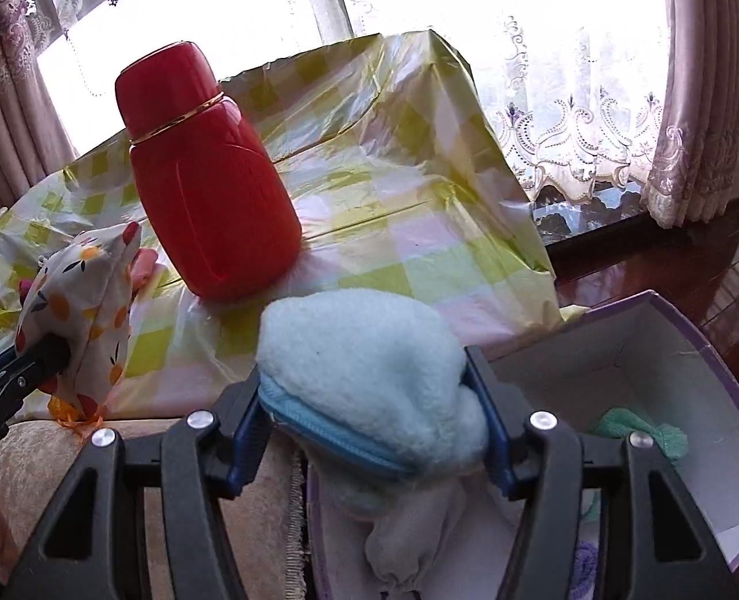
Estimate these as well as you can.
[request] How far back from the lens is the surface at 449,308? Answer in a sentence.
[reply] It's 25.2 centimeters away.
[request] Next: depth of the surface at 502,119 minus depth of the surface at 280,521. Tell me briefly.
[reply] Roughly 59.3 centimeters farther from the camera.
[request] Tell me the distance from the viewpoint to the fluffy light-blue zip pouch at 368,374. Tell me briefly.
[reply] 8.8 centimeters or so.
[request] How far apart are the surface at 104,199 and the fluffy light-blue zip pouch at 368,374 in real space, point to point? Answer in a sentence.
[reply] I get 80.3 centimeters.
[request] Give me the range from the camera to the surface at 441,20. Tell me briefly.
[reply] Looks like 59.1 centimeters.
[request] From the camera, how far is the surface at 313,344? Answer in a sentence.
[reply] The depth is 9.5 centimeters.
